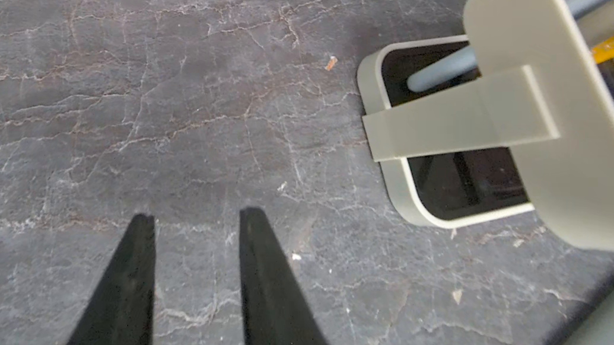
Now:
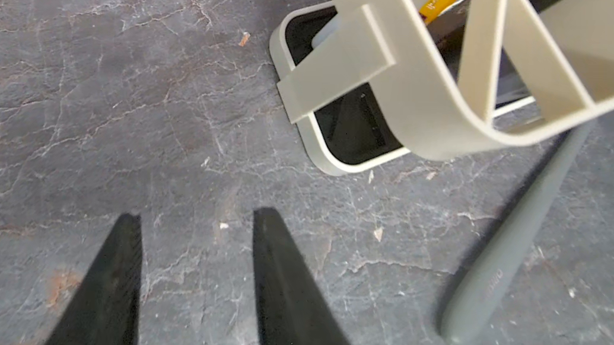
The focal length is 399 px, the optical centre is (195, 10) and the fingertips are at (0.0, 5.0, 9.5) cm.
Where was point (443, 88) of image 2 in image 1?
out of view
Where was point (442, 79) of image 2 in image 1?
out of view
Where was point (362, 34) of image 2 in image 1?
[515, 95]
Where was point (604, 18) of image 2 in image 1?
out of view
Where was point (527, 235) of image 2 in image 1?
out of view
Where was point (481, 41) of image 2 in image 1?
out of view
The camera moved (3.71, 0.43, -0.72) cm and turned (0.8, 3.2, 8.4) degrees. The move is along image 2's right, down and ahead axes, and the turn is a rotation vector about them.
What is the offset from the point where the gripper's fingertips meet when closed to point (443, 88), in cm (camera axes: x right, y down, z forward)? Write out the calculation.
In image 1: out of view, so can't triangulate
Depth ≈ 10.8 cm
Right of the camera = (x - centre x) * depth / focal length = (443 - 195) * 10.8 / 399 = 6.7 cm
Down from the camera = (y - centre y) * depth / focal length = (88 - 10) * 10.8 / 399 = 2.1 cm
From the fingertips = (right, down, depth) - fingertips = (6.7, 2.1, 10.8) - (0.0, 5.0, 9.5) = (6.7, -2.9, 1.3) cm
If I closed now, would that point be between the fingertips? no
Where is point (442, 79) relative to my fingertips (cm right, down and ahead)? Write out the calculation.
In image 1: out of view, so can't triangulate
Depth ≈ 10.8 cm
Right of the camera = (x - centre x) * depth / focal length = (442 - 195) * 10.8 / 399 = 6.7 cm
Down from the camera = (y - centre y) * depth / focal length = (79 - 10) * 10.8 / 399 = 1.9 cm
From the fingertips = (right, down, depth) - fingertips = (6.7, 1.9, 10.8) - (0.0, 5.0, 9.5) = (6.7, -3.1, 1.3) cm
If I closed now, would that point be between the fingertips? no
